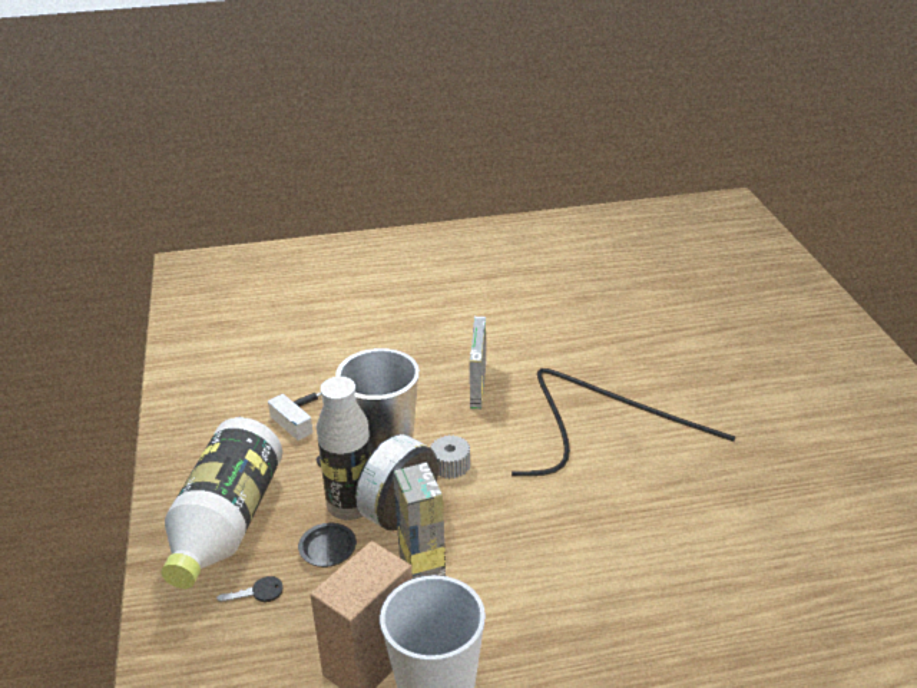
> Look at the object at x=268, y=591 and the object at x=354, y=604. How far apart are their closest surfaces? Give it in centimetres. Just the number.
8.8
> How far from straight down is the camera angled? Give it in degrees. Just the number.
55
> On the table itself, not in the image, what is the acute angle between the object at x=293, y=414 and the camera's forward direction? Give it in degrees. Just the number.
40
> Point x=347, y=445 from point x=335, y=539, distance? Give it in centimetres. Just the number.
9.7
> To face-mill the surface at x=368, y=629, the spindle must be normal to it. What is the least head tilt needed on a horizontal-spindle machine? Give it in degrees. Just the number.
0
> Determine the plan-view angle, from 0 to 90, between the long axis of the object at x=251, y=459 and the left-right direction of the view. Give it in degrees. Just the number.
79
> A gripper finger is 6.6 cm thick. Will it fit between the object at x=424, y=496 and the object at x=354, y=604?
no
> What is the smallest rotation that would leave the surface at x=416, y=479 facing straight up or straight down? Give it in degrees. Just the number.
0
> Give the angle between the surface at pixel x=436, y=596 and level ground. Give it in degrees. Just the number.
84
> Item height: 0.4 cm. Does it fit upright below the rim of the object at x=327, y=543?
yes
